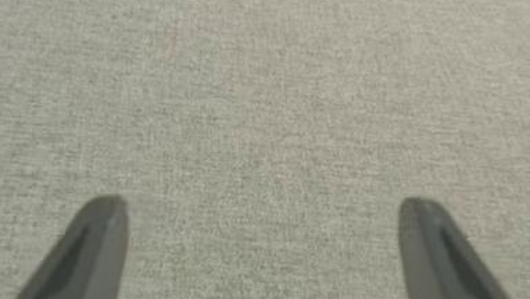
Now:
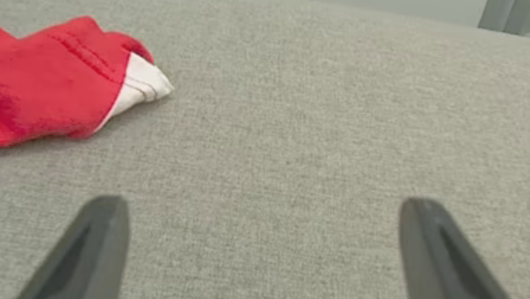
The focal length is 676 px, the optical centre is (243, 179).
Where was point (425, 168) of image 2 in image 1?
[268, 21]
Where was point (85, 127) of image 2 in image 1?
out of view
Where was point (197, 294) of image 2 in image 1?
out of view
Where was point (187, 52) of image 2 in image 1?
out of view
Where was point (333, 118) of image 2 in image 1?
out of view
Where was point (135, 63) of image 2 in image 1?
out of view
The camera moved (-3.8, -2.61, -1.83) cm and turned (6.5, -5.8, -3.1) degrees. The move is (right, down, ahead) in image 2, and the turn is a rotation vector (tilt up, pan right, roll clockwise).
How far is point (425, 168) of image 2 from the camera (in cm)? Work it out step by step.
Match in image 1: (268, 21)
Lens distortion: small
With the camera's turn undone = (268, 21) rotated by (-6.5, 5.8, 3.1) degrees = (342, 102)
Parallax in x = 342 - 425 = -83 px
Pixels from centre = 342 - 243 = 99 px
Depth = (focal length * move right - pixels from centre * move ahead) / parallax = (676 * (-3.8) - 99 * (-1.83)) / (-83) = (-2568.8 - (-181.17)) / (-83) = -2387.63 / (-83) = 28.8 cm
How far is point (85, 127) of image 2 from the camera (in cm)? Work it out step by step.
Match in image 1: out of view, so can't triangulate
Depth by eye ~ 26.5 cm
